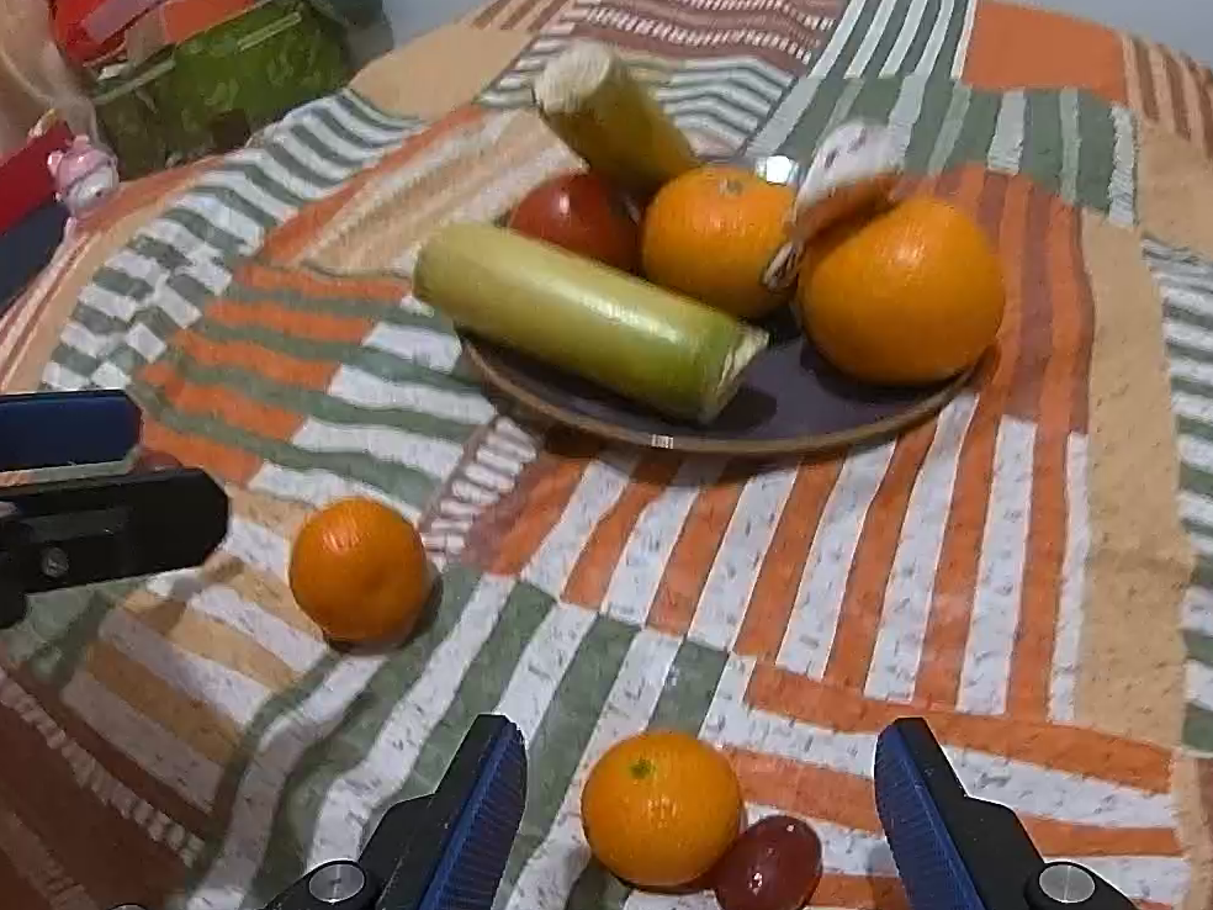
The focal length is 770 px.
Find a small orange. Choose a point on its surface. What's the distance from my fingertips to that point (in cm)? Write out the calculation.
Where the fingertips would meet: pixel (701, 761), depth ~ 12.9 cm
Small orange: pixel (658, 799), depth ~ 14.6 cm
Forward = object depth - fingertip depth = 14.6 - 12.9 = 1.7 cm
Right of the fingertips ~ -0.8 cm
Down from the fingertips ~ 1.3 cm
Total distance = sqrt(forward**2 + right**2 + down**2) = sqrt(1.7**2 + (-0.8)**2 + 1.3**2) = 2.3 cm
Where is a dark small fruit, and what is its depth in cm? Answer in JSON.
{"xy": [762, 883], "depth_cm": 14.3}
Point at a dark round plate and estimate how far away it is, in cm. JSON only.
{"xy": [789, 403], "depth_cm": 23.6}
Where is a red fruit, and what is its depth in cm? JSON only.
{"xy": [583, 215], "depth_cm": 24.0}
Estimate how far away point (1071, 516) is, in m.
0.206
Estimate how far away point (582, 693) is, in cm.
18.1
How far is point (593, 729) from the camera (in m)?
0.176
